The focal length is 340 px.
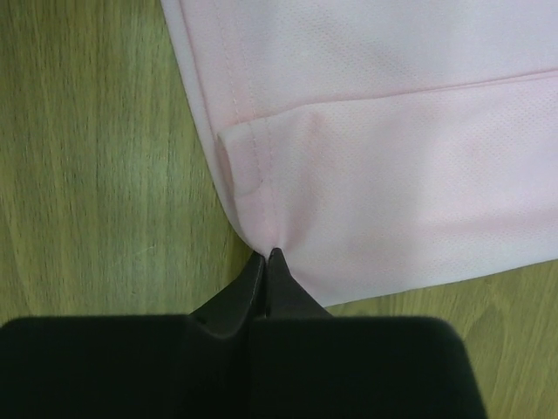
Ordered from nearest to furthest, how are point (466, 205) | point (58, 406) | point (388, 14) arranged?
point (58, 406) → point (388, 14) → point (466, 205)

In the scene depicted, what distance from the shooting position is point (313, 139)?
0.137 m

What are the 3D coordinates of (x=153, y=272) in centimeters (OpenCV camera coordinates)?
(-5.6, 2.7, 15.0)

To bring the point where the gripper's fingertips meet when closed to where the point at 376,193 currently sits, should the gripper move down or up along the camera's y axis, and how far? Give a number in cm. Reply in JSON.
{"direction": "up", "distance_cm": 2.7}

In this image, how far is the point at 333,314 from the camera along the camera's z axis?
0.164 meters

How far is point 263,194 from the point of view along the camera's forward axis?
0.142 meters

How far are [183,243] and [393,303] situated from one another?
0.337 feet

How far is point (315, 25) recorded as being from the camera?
12.8cm

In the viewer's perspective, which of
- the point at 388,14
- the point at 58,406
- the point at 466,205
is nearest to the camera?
the point at 58,406

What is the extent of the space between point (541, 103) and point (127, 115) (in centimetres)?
16.9

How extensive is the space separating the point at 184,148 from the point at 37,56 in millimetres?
61

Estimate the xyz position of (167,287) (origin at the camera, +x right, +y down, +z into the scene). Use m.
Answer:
(-0.051, 0.034, 0.152)

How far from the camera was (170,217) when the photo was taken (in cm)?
14.4

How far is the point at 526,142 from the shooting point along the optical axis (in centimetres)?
14.5

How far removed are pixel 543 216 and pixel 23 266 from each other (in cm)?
23.1

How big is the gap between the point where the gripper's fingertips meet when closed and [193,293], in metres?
0.038

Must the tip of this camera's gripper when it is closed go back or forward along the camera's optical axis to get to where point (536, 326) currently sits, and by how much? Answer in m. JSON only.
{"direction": "forward", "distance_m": 0.028}

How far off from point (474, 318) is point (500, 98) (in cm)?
10.6

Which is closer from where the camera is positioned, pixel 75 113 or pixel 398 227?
pixel 75 113

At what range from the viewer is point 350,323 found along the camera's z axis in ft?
0.110

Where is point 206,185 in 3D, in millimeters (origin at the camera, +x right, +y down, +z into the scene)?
(-31, -11, 142)

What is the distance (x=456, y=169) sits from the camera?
0.146 metres

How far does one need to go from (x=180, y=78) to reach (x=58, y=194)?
68mm

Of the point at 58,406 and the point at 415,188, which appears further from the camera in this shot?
the point at 415,188

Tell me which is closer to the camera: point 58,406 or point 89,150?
point 58,406

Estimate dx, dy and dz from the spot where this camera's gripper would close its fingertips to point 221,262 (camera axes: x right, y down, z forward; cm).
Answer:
(-2.0, 0.3, 0.2)

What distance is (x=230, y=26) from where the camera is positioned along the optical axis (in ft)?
0.414
